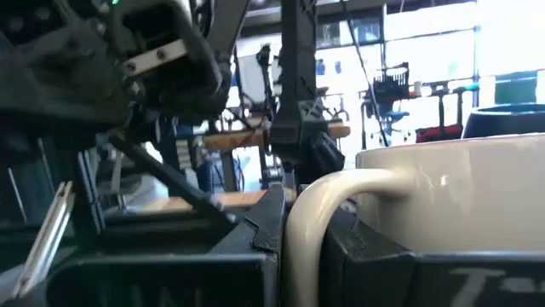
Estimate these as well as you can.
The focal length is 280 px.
Which is the closer of the two, the surface at (489,26) or the surface at (56,166)? The surface at (56,166).
Tell me how far into the scene the surface at (187,224) sits, measured from the camera. Roughly 45.7 cm.
Which one is closer to the lens, the surface at (151,18) or the surface at (489,21), in this image? The surface at (151,18).
Roughly how far is the surface at (187,224) from the surface at (44,135) in the actual scene? Roughly 34.2 cm.
So how far away from us is the surface at (44,135) in this picture? Roughly 14.0 cm.
Work out how far the surface at (95,136) is from the camera's viewpoint. Roughly 16.1 cm.
